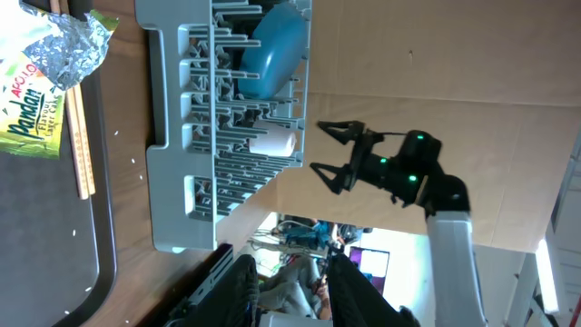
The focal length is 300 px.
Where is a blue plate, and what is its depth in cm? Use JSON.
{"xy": [270, 60], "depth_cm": 52.6}
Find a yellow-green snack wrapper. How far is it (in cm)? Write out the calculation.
Position in the image: (31, 96)
Endpoints: (32, 63), (32, 155)
Apparent span = 155 - 63 = 92 px
True span ≈ 7.7 cm
Distance = focal length * true span / apparent span = 300 * 7.7 / 92 = 25.1 cm
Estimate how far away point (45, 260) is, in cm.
28.7
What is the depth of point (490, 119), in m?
0.76
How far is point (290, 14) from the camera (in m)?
0.54
